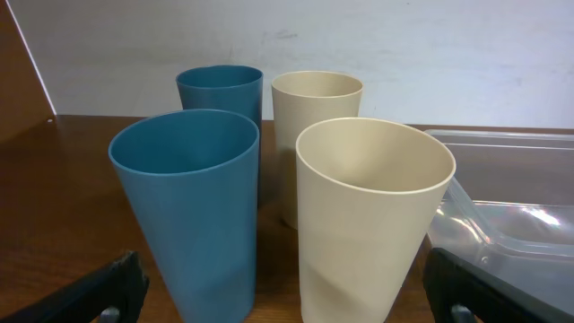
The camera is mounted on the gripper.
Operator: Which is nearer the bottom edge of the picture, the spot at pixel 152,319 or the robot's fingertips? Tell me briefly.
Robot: The spot at pixel 152,319 is nearer the bottom of the picture than the robot's fingertips.
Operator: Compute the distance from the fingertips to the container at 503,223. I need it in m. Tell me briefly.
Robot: My estimate: 0.376 m.
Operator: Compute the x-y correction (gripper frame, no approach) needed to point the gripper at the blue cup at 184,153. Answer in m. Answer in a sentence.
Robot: You'd move 0.081 m to the left and 0.023 m down.
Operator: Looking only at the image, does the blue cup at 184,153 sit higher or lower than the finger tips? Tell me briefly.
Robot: In the image, the blue cup at 184,153 appears higher than the finger tips.
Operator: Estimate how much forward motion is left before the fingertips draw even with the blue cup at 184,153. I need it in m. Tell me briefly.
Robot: Around 0.138 m forward.
